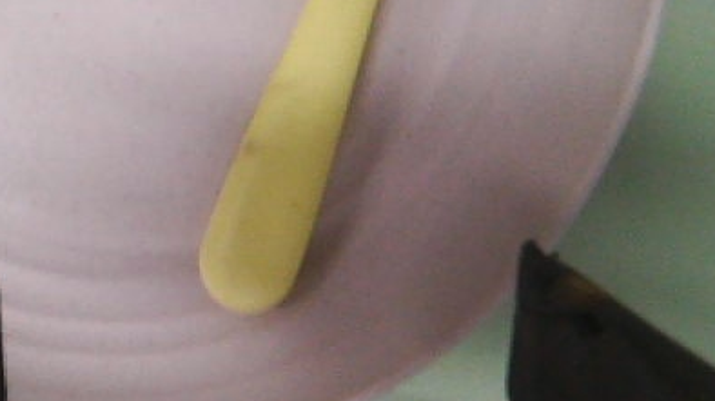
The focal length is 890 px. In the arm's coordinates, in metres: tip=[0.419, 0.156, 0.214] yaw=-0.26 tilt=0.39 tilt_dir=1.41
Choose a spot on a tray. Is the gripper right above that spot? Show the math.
Tray: pixel (697, 227)
Spot straight below the gripper: (268, 249)
Gap right in the picture ≈ 0.098 m
Gap up in the picture ≈ 0.000 m
Picture right, in the arm's axes = (cos(yaw), sin(yaw)) = (cos(-0.26), sin(-0.26)) = (0.966, -0.257)
Picture up, in the arm's axes = (-sin(yaw), cos(yaw)) = (0.257, 0.966)
Move = gap right × picture right + gap up × picture up = 0.098 × (0.966, -0.257) + 0.000 × (0.257, 0.966) = (0.095, -0.025) m
New position = tip + move = (0.419, 0.156) + (0.095, -0.025) = (0.514, 0.131) m
Distance to move = √(0.095² + (-0.025)²) = 0.098 m
Lined up (within 0.02 m)? 0.098 ≥ 0.02, so no
